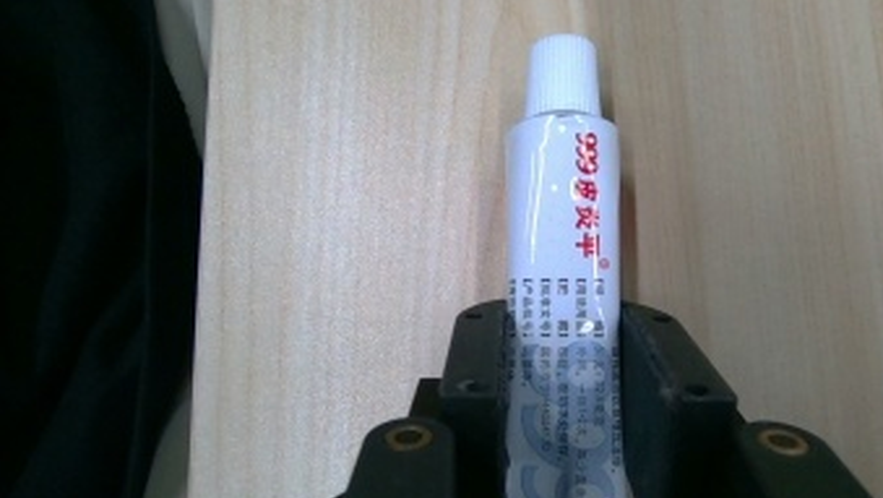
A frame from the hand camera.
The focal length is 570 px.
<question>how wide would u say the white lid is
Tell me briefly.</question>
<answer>Something like 1 cm.</answer>
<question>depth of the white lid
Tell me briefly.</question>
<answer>Roughly 9 cm from the viewpoint.</answer>
